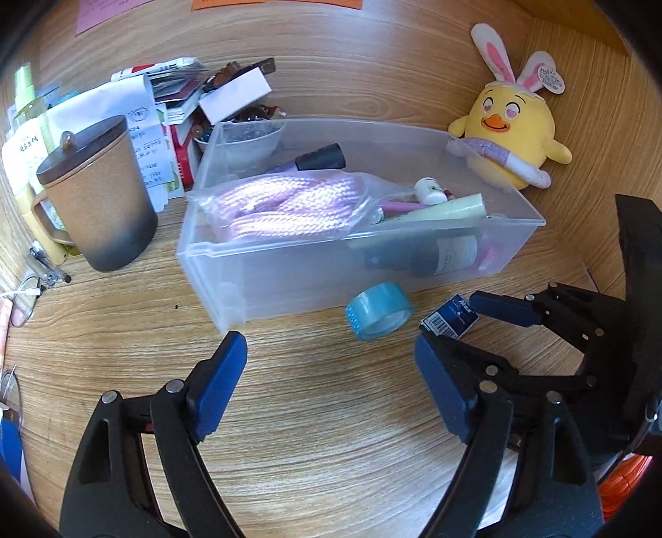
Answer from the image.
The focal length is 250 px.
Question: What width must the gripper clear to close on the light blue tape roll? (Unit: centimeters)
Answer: approximately 3.6 cm

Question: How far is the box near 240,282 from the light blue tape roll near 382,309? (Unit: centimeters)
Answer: approximately 7.7 cm

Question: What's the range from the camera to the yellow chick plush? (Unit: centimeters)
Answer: approximately 24.1 cm

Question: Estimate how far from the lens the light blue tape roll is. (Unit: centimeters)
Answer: approximately 13.7 cm

